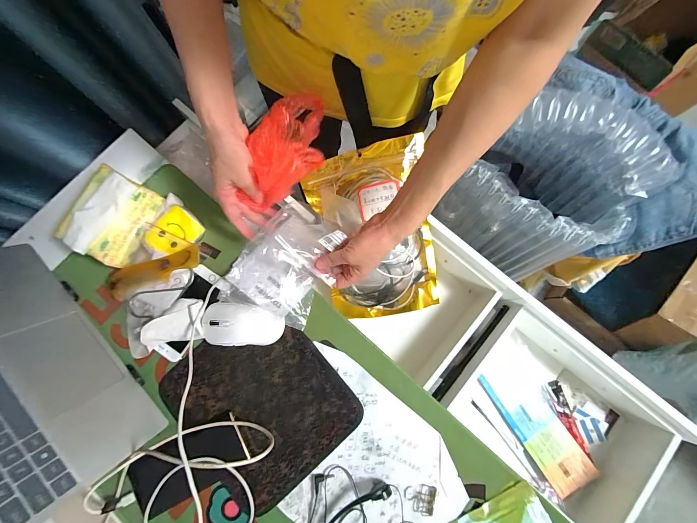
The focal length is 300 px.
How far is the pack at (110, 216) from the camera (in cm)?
43.8
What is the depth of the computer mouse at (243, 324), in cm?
42.9
